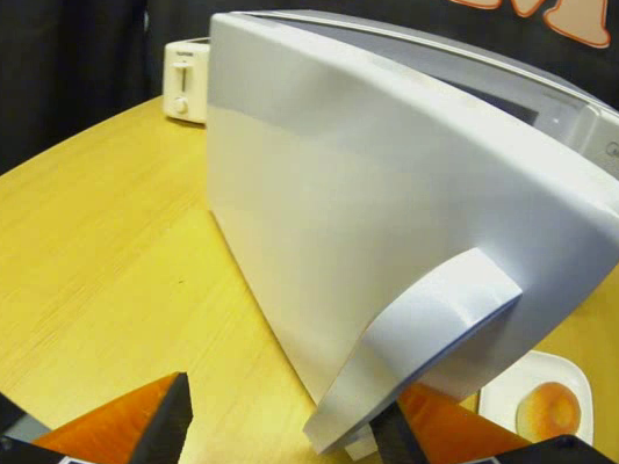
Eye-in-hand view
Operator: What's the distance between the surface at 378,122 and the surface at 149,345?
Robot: Straight line: 25.5 centimetres.
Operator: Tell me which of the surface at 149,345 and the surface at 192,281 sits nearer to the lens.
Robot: The surface at 149,345, I think.
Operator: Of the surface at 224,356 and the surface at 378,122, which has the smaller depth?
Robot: The surface at 378,122, I think.
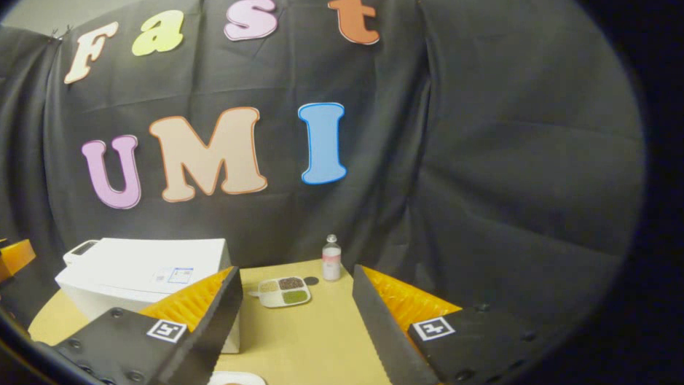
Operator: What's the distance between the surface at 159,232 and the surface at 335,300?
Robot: Straight line: 65.5 centimetres.
